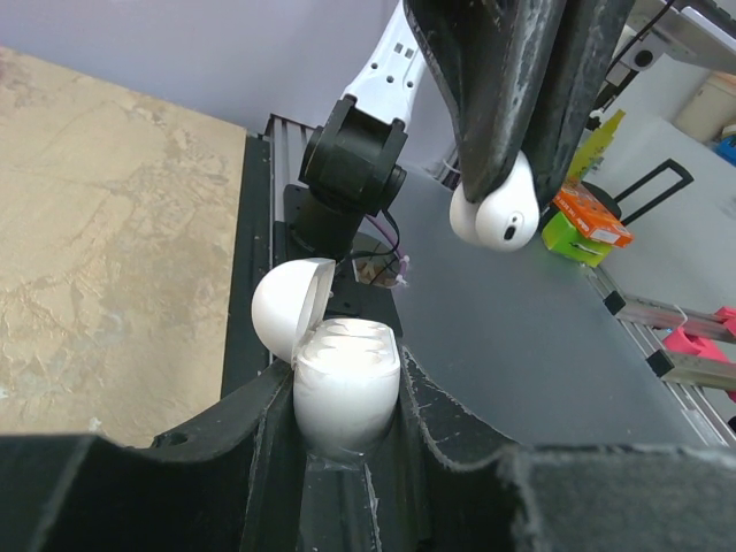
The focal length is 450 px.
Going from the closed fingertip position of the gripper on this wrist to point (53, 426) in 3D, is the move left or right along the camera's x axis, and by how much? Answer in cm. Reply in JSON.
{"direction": "left", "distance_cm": 17.7}

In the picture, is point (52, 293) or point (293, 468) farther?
point (52, 293)

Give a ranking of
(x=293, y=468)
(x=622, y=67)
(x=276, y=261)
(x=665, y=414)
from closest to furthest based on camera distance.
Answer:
(x=293, y=468), (x=276, y=261), (x=665, y=414), (x=622, y=67)

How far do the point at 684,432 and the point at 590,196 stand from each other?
432 mm

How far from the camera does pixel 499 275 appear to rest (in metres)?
0.606

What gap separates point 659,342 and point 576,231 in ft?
0.675

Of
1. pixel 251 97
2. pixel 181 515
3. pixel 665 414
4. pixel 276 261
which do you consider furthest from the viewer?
pixel 251 97

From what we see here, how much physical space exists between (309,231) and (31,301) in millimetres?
231

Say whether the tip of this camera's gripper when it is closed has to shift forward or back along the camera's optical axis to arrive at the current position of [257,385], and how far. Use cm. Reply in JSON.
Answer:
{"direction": "back", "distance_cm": 4.6}

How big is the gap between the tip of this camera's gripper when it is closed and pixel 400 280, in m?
0.350

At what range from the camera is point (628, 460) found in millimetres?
32

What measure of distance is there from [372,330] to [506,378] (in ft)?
1.216

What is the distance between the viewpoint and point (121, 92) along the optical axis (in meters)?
0.549

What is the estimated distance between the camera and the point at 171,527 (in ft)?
0.157

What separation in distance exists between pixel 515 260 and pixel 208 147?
0.447m

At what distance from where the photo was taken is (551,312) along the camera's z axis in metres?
0.593

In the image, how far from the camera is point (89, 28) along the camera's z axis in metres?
0.545

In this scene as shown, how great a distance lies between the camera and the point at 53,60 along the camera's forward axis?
21.98 inches

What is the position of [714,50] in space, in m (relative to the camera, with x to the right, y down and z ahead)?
(0.392, -0.265, 0.512)

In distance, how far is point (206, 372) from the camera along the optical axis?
32.2cm

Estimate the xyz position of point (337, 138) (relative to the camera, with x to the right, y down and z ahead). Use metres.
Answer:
(-0.031, -0.117, 0.372)

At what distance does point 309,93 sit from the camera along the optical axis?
2.129ft

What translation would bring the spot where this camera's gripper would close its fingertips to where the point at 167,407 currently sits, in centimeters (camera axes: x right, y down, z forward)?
(-12.8, 5.9, 14.3)

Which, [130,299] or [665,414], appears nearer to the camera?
[130,299]

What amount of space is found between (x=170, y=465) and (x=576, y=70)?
0.095 m

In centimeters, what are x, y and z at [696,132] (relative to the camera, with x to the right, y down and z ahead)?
(158.0, -72.2, 218.0)

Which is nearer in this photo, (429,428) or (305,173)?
(429,428)
